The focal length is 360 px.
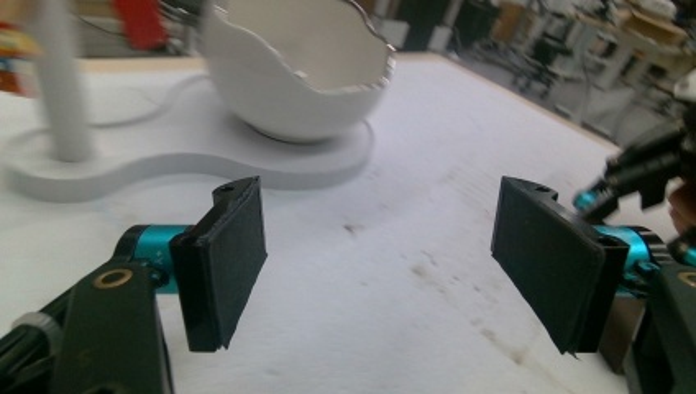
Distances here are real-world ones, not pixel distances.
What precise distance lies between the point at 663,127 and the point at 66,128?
0.405 m

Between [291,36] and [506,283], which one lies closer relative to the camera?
[506,283]

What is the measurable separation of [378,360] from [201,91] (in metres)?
0.255

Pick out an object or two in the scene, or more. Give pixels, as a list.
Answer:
- cracked white bowl (296, 74)

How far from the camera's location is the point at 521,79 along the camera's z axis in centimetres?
359.1

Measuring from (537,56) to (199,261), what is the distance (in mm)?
4292

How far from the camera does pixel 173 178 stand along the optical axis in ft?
0.740

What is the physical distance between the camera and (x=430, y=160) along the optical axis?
0.342m

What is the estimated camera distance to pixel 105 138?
218 millimetres

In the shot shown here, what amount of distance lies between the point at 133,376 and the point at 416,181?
0.274 metres

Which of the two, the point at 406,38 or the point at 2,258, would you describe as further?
the point at 406,38

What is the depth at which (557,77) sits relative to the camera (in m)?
3.414

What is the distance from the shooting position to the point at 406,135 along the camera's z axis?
0.370 metres

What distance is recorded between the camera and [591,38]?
313.6 cm

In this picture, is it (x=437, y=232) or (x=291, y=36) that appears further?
(x=291, y=36)

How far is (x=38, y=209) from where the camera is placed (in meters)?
0.181

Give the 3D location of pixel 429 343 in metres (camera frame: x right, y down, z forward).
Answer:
(0.042, 0.076, 0.183)

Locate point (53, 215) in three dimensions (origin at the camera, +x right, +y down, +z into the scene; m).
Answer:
(-0.150, 0.010, 0.180)
